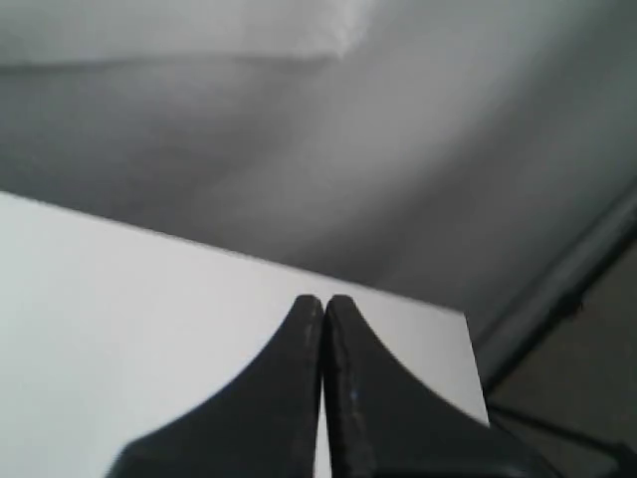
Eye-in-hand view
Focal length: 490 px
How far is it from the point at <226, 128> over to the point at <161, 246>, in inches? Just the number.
8.1
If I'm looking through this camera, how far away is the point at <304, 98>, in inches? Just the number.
25.7
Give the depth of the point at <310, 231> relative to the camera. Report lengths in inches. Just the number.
31.3
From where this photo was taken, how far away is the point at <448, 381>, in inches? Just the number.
21.1
